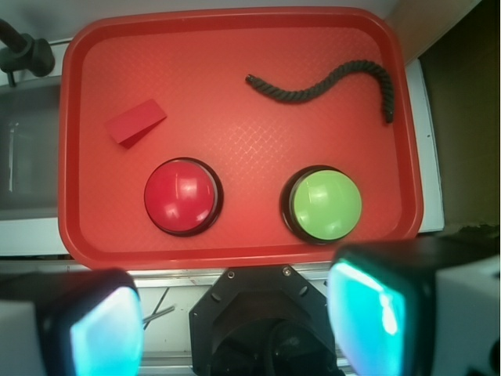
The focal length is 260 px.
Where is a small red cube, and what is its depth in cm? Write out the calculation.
Position in the image: (135, 122)
Opposite edges: (112, 139), (156, 103)
Apparent size = sqrt((156 - 112)^2 + (139 - 103)^2) = 57 px
True size: about 6.6 cm
Distance = focal length * true size / apparent size = 260 * 6.6 / 57 = 30.1 cm
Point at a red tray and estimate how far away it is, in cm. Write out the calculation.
Position in the image: (234, 32)
Opposite edges: (59, 145), (414, 130)
Apparent size = sqrt((414 - 59)^2 + (145 - 130)^2) = 355 px
True size: about 41.4 cm
Distance = focal length * true size / apparent size = 260 * 41.4 / 355 = 30.3 cm
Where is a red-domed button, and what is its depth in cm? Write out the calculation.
Position in the image: (181, 196)
Opposite edges: (155, 225), (211, 169)
Apparent size = sqrt((211 - 155)^2 + (225 - 169)^2) = 79 px
True size: about 8.3 cm
Distance = focal length * true size / apparent size = 260 * 8.3 / 79 = 27.3 cm
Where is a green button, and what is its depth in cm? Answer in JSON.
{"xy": [326, 204], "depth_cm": 26.4}
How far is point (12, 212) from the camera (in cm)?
29.6
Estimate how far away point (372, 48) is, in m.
0.315
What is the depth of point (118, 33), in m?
0.307
